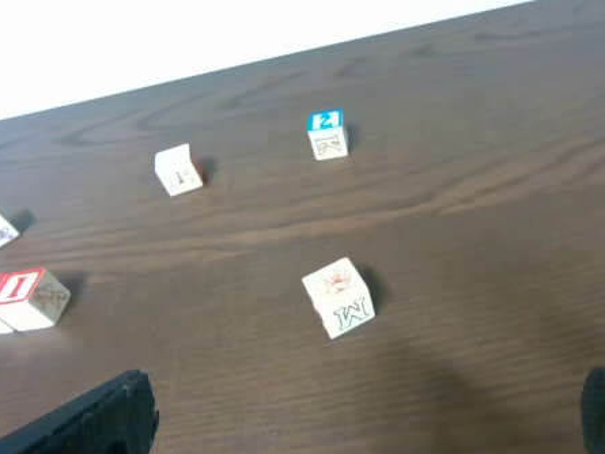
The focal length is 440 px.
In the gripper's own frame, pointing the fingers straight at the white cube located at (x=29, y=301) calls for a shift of 222 mm left and 85 mm down.
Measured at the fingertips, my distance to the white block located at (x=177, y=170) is 336 mm.
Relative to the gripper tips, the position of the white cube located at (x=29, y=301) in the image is higher.
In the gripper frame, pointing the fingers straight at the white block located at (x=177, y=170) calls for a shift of 160 mm left and 29 mm down.
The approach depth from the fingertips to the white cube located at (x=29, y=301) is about 175 mm.
